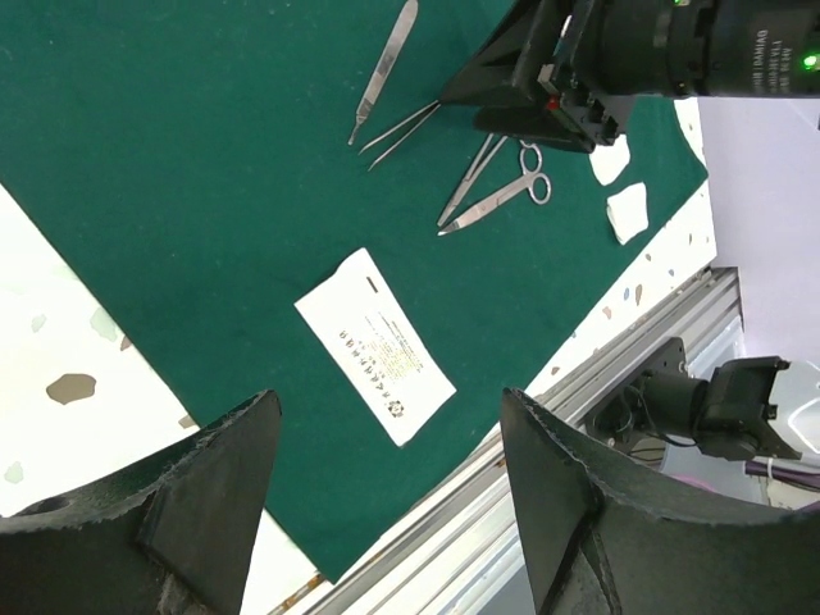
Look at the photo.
what's the forward distance to the cloth located at <174, 150> from the fingertips along the gripper's axis
A rough figure will do. 0.15 m.
Please check if the fingers are aligned to the cloth located at <174, 150> within 0.05 m. Yes or no? No.
